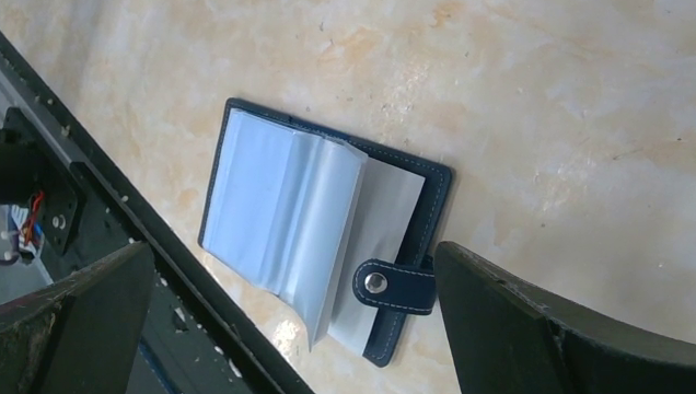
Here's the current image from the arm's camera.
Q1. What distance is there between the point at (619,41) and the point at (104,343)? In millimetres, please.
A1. About 200 mm, straight-line.

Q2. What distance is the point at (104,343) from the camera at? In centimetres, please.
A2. Maybe 10.6 cm.

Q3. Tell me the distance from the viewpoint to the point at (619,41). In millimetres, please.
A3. 185 mm.

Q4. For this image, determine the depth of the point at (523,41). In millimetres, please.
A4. 204 mm from the camera.

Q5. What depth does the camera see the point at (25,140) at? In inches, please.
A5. 18.3 in or so.

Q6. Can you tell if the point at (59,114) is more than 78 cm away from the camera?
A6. no

